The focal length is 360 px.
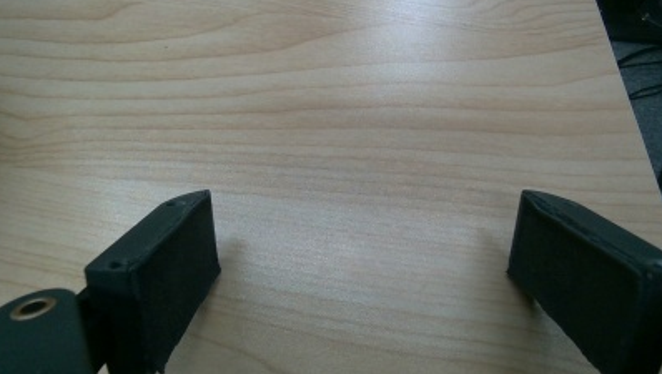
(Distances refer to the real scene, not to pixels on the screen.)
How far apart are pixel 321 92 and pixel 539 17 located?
0.100m

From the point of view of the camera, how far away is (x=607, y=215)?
10.8 centimetres

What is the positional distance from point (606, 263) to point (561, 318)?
0.018 m

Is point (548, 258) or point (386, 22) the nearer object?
point (548, 258)

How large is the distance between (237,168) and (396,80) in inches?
2.63

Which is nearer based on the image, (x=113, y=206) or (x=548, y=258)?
(x=548, y=258)

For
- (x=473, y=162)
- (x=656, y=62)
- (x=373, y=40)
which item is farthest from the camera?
(x=656, y=62)

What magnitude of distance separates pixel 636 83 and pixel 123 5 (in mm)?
1230

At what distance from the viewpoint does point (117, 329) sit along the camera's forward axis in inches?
2.39

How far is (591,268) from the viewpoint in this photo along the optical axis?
0.211 feet

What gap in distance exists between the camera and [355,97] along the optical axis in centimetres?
13.1

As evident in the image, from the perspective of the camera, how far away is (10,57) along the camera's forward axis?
0.467ft

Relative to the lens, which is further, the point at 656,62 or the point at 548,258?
the point at 656,62

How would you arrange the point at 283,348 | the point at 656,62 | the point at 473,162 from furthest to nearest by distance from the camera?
the point at 656,62 > the point at 473,162 > the point at 283,348

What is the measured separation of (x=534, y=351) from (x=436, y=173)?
0.055 meters

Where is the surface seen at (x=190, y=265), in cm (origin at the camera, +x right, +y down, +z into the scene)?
(-3.0, 1.6, 7.6)

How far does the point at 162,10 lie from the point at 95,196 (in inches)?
3.52

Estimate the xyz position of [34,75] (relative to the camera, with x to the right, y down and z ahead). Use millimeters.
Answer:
(-113, -43, 138)

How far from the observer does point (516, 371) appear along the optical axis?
8.9 cm

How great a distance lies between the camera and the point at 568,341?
0.092 m

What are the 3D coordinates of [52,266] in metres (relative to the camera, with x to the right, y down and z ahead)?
(-0.079, 0.023, 0.102)

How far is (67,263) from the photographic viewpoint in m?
0.103

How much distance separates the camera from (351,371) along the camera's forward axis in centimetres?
8.9
